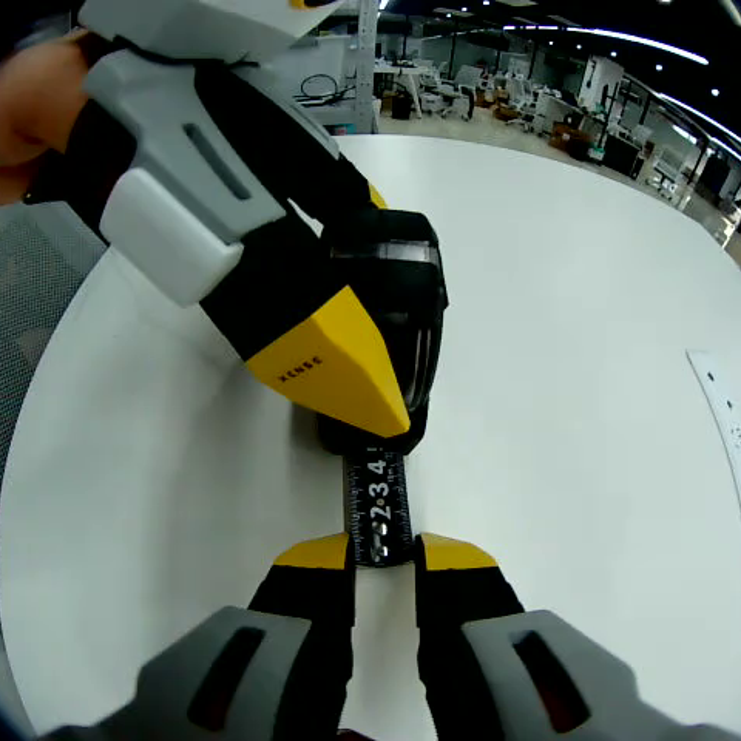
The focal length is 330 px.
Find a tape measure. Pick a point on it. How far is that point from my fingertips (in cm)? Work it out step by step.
Where the fingertips would meet: pixel (400, 530), depth ≈ 12.5 cm
Tape measure: pixel (375, 493), depth ≈ 11.7 cm
Ahead = object depth - fingertip depth = 11.7 - 12.5 = -0.8 cm
Right of the fingertips ≈ -0.9 cm
Down from the fingertips ≈ -2.0 cm
Distance = √(ahead² + right² + down²) = √((-0.8)² + (-0.9)² + (-2.0)²) = 2.3 cm
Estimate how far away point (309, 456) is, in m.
0.14
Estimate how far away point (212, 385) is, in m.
0.16
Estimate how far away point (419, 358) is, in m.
0.10
